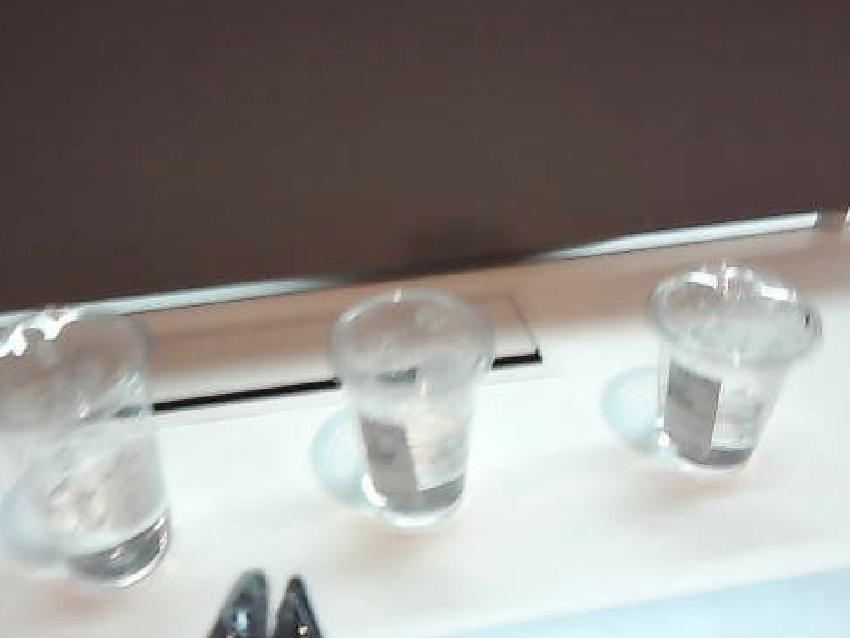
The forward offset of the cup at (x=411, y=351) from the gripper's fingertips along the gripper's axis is 0.323 meters.
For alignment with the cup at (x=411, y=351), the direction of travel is right.
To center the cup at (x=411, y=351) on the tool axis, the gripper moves 0.042 meters right and 0.178 meters down.
